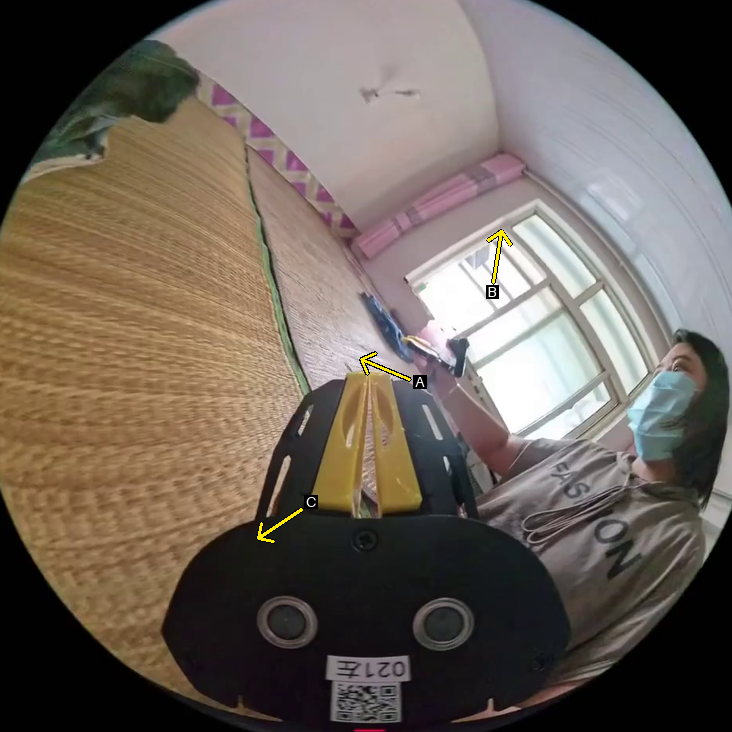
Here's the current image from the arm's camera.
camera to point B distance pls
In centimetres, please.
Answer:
265.4 cm.
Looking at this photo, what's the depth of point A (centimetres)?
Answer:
93.2 cm.
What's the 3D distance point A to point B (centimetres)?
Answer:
338.8 cm.
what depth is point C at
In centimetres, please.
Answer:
4.4 cm.
